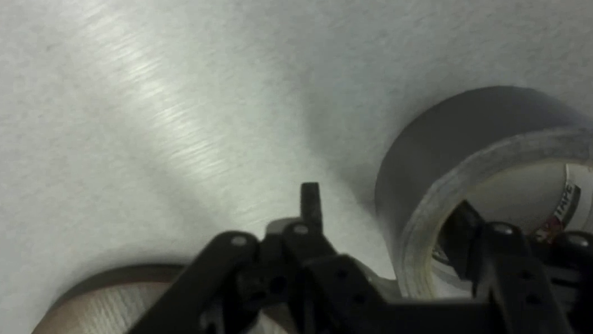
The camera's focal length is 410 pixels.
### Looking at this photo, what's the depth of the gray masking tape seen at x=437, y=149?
About 0.160 metres.

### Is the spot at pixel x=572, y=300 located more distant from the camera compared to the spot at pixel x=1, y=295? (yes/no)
No.

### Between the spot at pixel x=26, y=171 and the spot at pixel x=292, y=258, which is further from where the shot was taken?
The spot at pixel x=26, y=171.

